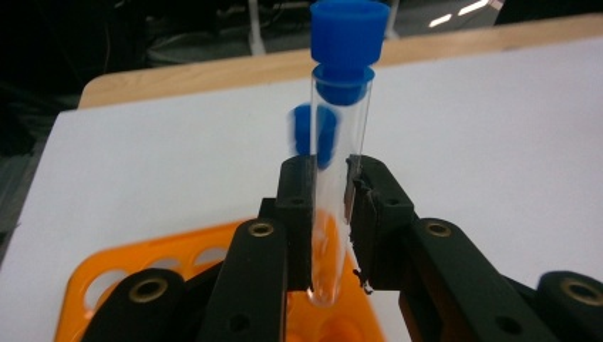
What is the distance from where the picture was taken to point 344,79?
62 mm

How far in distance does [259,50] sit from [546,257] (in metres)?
1.58

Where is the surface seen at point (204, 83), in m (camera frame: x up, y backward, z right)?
(0.102, -0.355, -0.112)

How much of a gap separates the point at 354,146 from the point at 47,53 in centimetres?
135.0

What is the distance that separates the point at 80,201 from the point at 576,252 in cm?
34.1

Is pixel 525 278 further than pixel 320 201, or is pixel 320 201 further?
pixel 525 278

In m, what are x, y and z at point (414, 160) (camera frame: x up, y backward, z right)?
(0.009, -0.254, 0.093)

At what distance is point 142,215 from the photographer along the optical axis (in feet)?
0.70

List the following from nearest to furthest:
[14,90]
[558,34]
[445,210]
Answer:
[445,210] < [558,34] < [14,90]

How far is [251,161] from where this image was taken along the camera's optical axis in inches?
9.82

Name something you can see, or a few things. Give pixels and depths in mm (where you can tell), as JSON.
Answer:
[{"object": "blue cap", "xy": [351, 32], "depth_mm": 57}, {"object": "clear tube", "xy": [334, 187]}]

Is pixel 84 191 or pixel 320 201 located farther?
pixel 84 191

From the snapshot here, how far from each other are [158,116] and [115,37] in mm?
1137

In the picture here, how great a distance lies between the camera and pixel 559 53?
380 mm

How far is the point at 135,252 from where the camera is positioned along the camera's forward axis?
14.3 centimetres

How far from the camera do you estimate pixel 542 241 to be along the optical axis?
20.5cm

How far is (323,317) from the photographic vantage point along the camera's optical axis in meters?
0.13

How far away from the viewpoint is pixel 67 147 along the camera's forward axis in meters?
0.26
